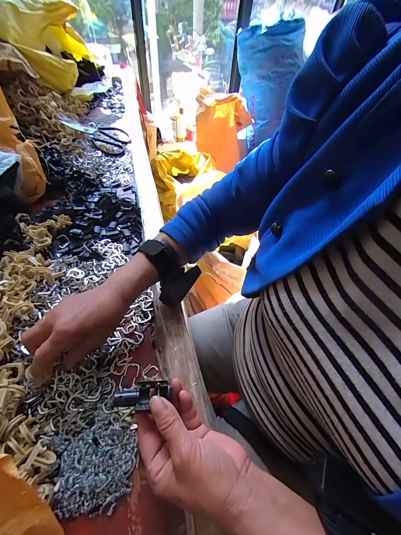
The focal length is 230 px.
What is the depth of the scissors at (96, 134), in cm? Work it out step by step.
Edges: (60, 122), (130, 138)
Actual span parallel to the image plane ≈ 20.3 cm
Span in the image = √((130 - 60)² + (138 - 122)²) = 72 px
Distance = focal length × actual span / span in the image = 230 × 20.3 / 72 = 64.8 cm
